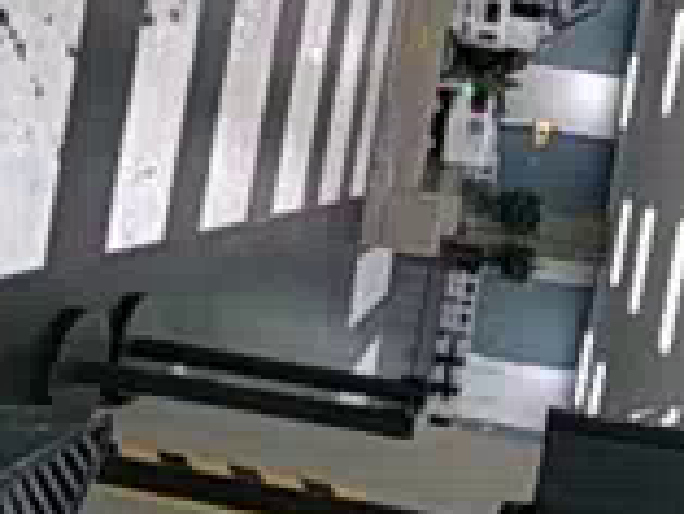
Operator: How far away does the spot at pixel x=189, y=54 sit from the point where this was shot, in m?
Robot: 2.87 metres or so.
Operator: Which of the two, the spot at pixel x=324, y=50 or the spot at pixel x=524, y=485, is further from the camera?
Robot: The spot at pixel x=324, y=50 is the farther one.
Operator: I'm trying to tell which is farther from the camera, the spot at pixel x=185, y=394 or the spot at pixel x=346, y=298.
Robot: The spot at pixel x=346, y=298, it's more distant.
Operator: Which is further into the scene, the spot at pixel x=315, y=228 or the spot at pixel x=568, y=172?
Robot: It would be the spot at pixel x=568, y=172.
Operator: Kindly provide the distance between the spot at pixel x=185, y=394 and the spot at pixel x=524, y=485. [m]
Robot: I get 0.95 metres.
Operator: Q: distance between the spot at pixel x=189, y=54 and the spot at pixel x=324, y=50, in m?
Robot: Just about 1.78 metres.
